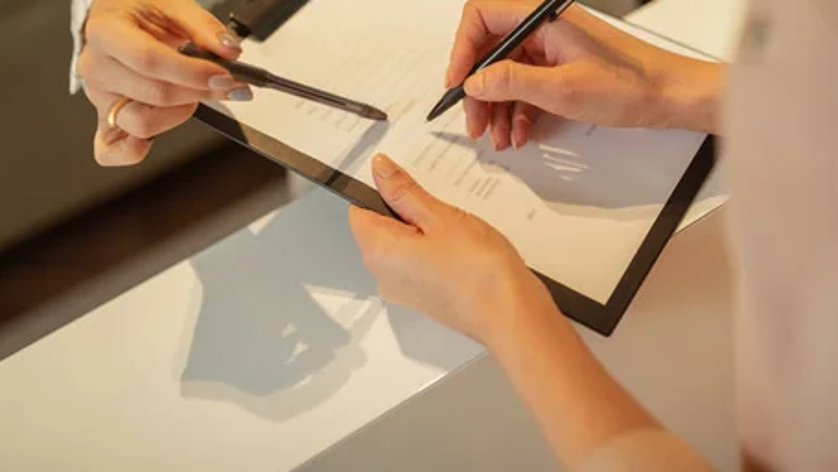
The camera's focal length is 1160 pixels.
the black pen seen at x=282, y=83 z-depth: 66.9 centimeters
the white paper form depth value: 71.1 centimeters
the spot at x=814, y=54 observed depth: 37.6 centimeters
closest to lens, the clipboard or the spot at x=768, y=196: The spot at x=768, y=196
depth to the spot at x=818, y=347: 40.6 centimeters
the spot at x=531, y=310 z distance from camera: 55.5 centimeters
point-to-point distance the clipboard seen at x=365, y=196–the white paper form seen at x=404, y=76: 9.7 centimeters
